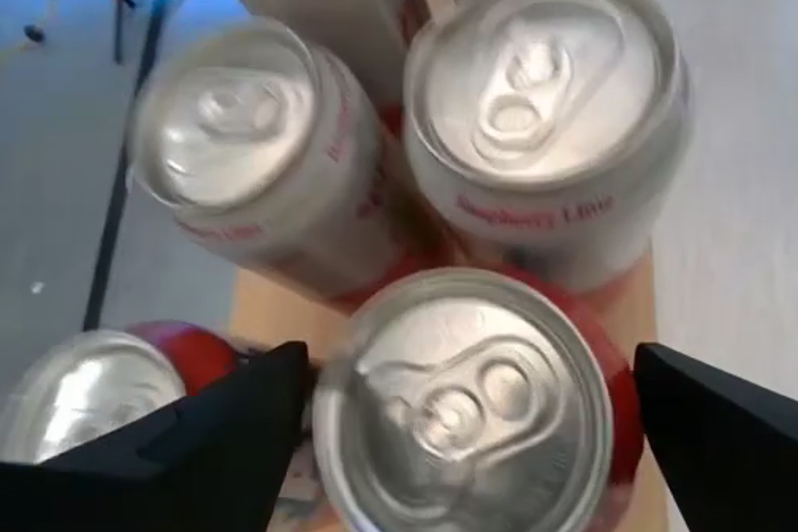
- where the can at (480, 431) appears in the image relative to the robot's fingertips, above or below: below
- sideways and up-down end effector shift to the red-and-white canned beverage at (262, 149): left by 45 mm, up by 43 mm
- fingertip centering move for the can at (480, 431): right by 3 mm, down by 0 mm
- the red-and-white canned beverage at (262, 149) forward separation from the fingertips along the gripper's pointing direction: 30 mm
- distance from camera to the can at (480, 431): 90 mm
